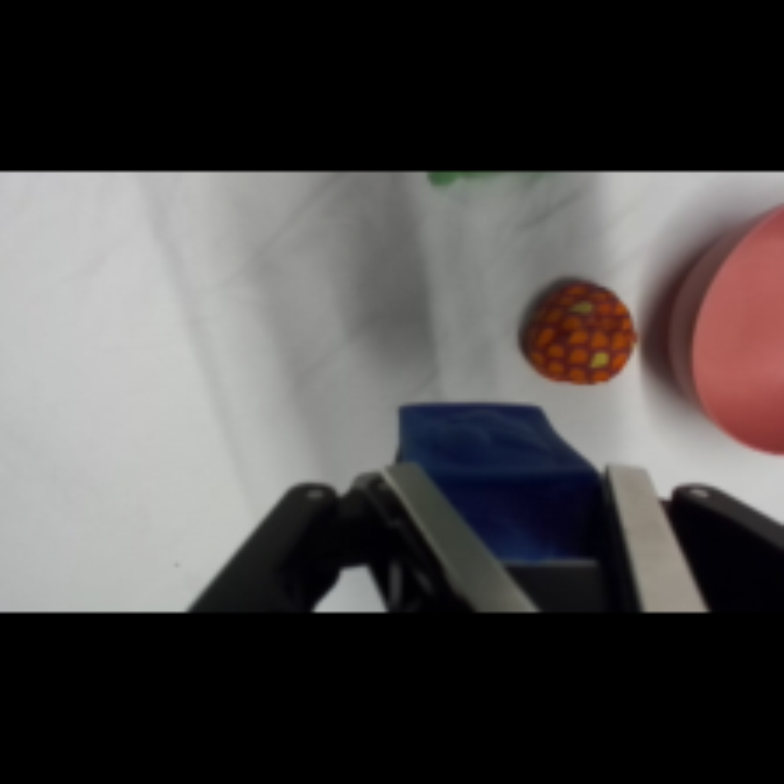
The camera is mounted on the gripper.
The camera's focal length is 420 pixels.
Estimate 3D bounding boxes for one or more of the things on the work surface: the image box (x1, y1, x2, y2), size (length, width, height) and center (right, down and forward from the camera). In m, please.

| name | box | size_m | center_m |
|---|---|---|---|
| orange patterned ball | [522, 284, 637, 385] | [0.068, 0.061, 0.055] | [0.129, -0.042, 0.302] |

